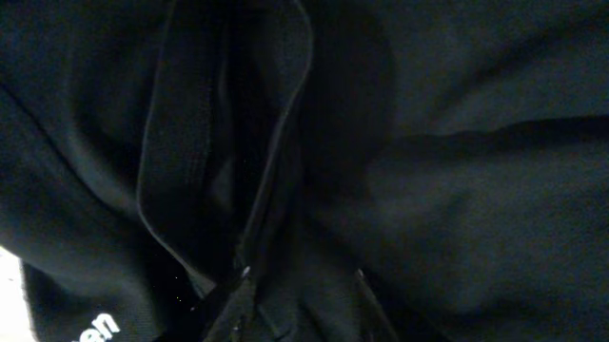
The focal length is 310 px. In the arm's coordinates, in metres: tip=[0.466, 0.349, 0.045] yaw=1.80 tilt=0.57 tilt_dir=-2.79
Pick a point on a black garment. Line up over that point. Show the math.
Black garment: at (322, 142)
Going straight down, the gripper lands at: (309, 261)
Gap right in the picture ≈ 0.005 m
Gap up in the picture ≈ 0.054 m
Picture right, in the arm's axes = (cos(yaw), sin(yaw)) = (cos(1.80), sin(1.80)) = (-0.227, 0.974)
Picture up, in the arm's axes = (-sin(yaw), cos(yaw)) = (-0.974, -0.227)
Move = gap right · picture right + gap up · picture up = 0.005 · (-0.227, 0.974) + 0.054 · (-0.974, -0.227) = (-0.054, -0.007) m
Goal = tip + move = (0.466, 0.349) + (-0.054, -0.007) = (0.412, 0.342) m
Distance to move = √((-0.054)² + (-0.007)²) = 0.054 m
Lined up before the move (within 0.02 m)? 0.054 ≥ 0.02, so no
